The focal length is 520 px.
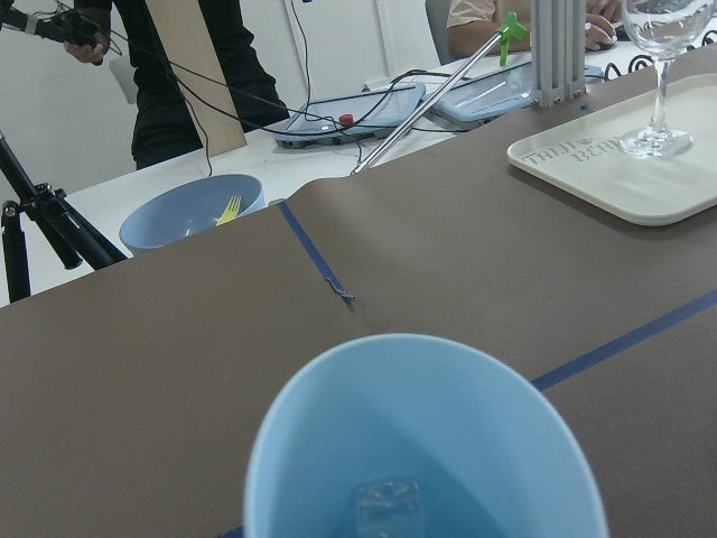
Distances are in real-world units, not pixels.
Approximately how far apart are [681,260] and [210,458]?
366 millimetres

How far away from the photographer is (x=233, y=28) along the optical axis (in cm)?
145.4

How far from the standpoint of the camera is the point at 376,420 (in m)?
0.174

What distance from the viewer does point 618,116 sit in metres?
0.612

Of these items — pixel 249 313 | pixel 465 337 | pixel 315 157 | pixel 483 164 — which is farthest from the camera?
pixel 315 157

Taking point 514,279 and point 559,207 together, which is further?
point 559,207

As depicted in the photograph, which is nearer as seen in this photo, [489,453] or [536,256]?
[489,453]

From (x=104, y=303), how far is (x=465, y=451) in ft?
1.523

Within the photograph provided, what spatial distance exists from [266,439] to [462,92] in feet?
3.395

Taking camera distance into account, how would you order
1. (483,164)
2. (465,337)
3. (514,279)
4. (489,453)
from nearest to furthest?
1. (489,453)
2. (465,337)
3. (514,279)
4. (483,164)

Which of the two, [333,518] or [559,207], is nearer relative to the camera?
[333,518]

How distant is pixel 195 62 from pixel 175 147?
0.334m

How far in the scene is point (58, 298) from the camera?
0.559 metres

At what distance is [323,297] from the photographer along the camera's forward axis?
45.4 centimetres

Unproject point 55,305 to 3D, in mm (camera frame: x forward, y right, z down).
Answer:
(549, -321, 35)

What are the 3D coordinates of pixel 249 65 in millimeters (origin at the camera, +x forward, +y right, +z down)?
(1489, -314, -590)

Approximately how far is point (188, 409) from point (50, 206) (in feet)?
1.170

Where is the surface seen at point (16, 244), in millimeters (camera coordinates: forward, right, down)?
(594, -392, -31)

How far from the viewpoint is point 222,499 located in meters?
0.311

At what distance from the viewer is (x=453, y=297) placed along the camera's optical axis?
0.415 meters

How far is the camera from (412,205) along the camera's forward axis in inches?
21.76

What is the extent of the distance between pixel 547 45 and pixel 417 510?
24.64 inches

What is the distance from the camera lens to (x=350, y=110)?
1.099 metres
